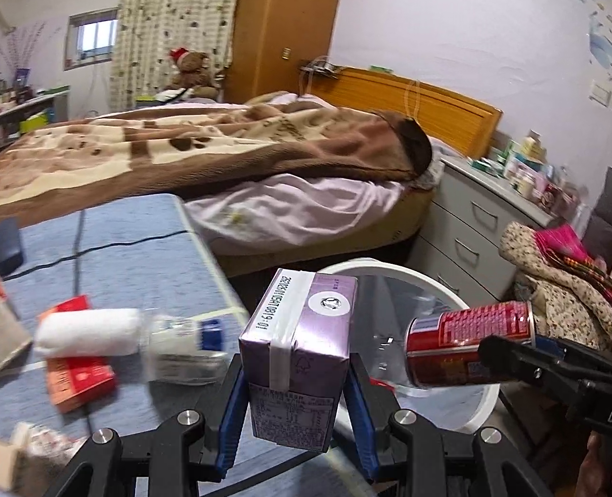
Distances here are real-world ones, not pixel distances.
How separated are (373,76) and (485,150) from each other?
822mm

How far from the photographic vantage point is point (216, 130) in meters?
0.982

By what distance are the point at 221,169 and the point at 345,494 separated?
0.607 m

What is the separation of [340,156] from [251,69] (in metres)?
1.521

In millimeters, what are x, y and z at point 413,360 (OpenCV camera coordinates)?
(70, 70, 171)

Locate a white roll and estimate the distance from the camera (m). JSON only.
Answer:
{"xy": [86, 333], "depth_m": 0.177}

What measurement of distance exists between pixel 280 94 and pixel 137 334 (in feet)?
6.390

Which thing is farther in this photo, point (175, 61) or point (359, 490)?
point (175, 61)

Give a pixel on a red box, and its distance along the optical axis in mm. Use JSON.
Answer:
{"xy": [82, 380], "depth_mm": 161}

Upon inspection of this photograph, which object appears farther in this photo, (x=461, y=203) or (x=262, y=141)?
(x=262, y=141)

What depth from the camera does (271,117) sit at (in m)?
1.052

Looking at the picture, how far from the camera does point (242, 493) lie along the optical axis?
0.139 metres

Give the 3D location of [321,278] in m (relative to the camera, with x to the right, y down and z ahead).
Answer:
(0.007, 0.013, 0.124)

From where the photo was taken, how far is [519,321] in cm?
13.9

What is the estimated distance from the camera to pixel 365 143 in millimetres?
916

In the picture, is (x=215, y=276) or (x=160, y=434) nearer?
(x=160, y=434)

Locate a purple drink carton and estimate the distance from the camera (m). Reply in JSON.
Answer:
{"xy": [297, 356], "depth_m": 0.091}

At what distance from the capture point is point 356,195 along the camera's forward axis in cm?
76.9

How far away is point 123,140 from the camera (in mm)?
856

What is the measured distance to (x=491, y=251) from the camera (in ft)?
2.529

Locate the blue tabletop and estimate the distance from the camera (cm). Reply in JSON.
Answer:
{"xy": [125, 256], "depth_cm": 30.9}
